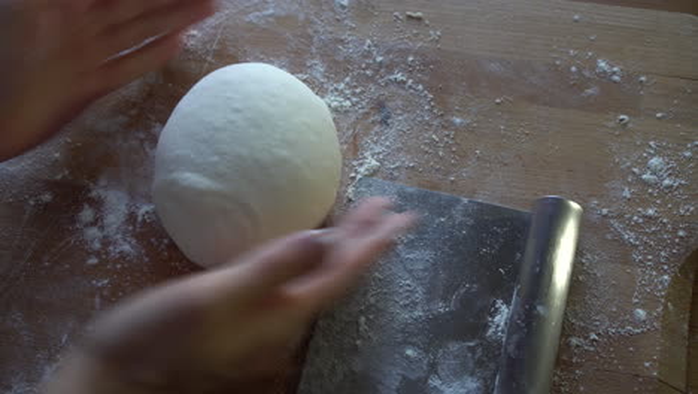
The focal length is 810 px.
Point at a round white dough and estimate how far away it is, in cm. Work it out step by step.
Pixel: (245, 163)
Edge pixels: (178, 245), (307, 88)
Size in pixels = √((307 − 178)² + (245 − 88)²) = 203 px
Real size ≈ 14.0 cm
Depth = focal length × real size ÷ size in pixels = 810 × 14.0 ÷ 203 = 55.9 cm
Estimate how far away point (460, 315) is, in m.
0.571
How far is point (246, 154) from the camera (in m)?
0.551
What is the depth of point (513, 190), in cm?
62.9
